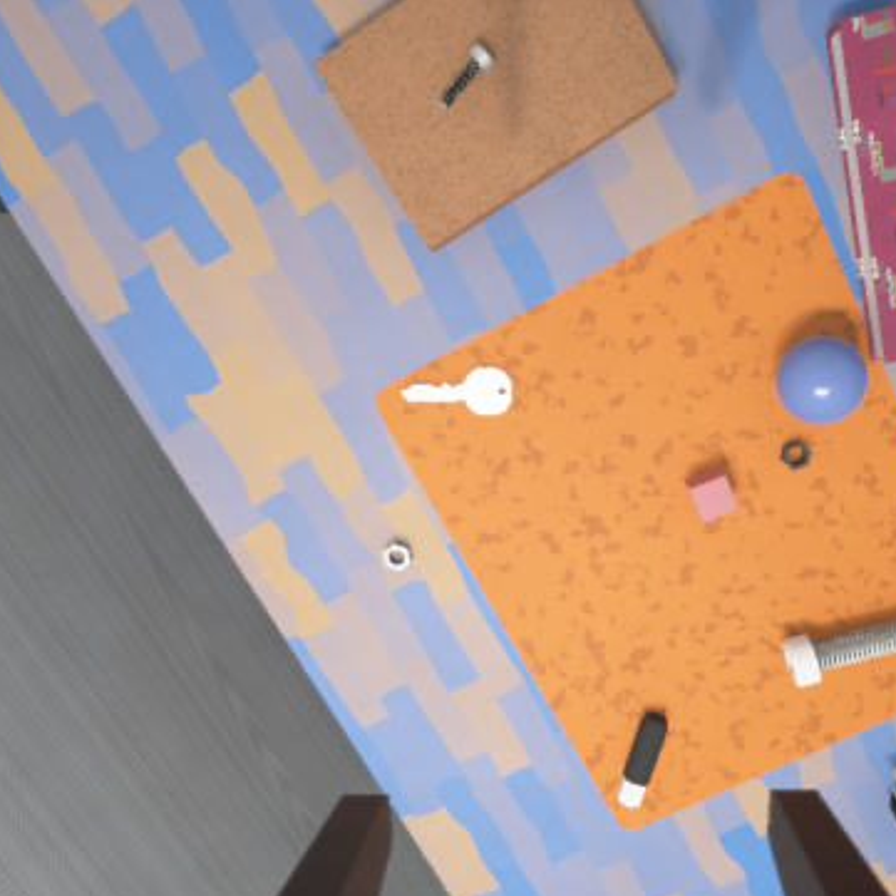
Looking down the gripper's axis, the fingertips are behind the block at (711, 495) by 0.257m.
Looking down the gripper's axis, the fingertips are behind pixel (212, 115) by 0.283m.
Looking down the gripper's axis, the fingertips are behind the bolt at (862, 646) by 0.255m.
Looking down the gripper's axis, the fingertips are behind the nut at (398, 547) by 0.270m.
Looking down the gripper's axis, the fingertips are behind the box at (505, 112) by 0.261m.
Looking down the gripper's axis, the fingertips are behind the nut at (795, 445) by 0.269m.
